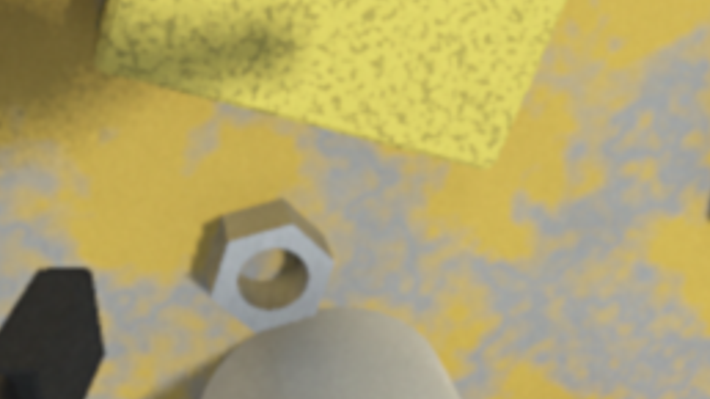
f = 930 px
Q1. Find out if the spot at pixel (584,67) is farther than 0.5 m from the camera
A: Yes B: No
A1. B

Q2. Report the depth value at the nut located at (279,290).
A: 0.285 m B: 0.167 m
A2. A

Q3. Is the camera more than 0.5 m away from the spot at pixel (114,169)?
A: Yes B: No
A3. B

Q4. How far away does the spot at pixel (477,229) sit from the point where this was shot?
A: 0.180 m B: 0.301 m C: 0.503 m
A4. B

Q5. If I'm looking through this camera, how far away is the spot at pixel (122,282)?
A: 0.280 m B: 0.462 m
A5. A

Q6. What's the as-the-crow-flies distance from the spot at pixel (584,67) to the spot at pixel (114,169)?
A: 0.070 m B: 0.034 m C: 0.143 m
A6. C

